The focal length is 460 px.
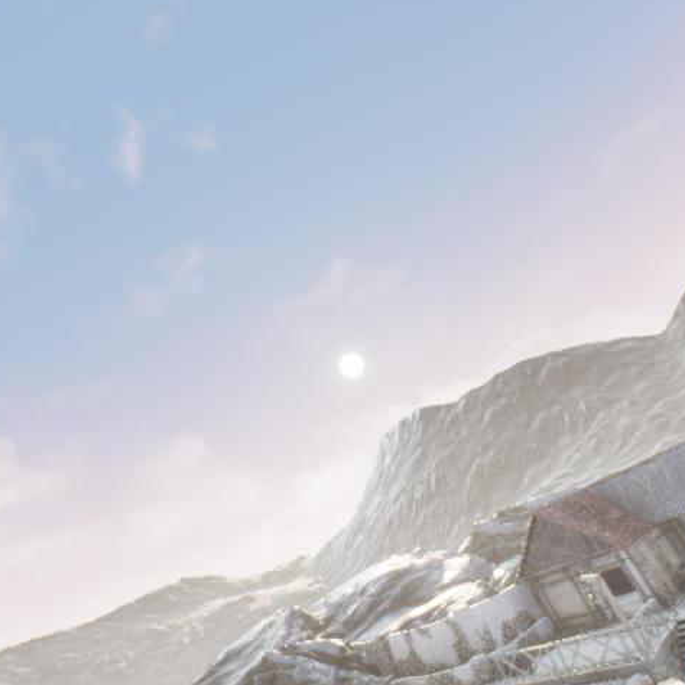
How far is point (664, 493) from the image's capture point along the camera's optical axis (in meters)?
26.0

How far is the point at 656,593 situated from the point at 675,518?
19.0ft

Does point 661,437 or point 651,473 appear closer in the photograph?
point 651,473

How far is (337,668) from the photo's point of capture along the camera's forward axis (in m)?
25.7

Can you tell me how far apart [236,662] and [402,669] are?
558 inches

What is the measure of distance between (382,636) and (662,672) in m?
14.1

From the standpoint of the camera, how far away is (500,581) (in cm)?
3462

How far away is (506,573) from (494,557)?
750cm

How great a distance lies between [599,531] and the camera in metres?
22.9

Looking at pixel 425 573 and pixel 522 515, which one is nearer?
pixel 425 573

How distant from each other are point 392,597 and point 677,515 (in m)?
20.5

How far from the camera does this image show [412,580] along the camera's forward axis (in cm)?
3690

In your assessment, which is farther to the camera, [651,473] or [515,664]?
[651,473]

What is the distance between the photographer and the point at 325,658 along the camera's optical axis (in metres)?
26.4

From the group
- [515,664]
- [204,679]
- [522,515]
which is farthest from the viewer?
[522,515]

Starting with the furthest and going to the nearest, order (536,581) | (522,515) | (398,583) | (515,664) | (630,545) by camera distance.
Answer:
(522,515)
(398,583)
(536,581)
(630,545)
(515,664)

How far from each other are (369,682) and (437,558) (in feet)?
55.4

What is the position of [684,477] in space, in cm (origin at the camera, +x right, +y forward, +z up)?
(1823, 2577, -755)

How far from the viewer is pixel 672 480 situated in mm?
26136

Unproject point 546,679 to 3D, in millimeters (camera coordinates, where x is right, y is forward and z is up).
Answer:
(8261, 18212, -13884)

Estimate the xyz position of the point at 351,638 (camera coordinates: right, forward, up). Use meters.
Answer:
(0.61, 32.07, -21.95)

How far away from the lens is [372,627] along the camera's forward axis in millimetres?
32438

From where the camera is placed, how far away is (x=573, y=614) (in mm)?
23391
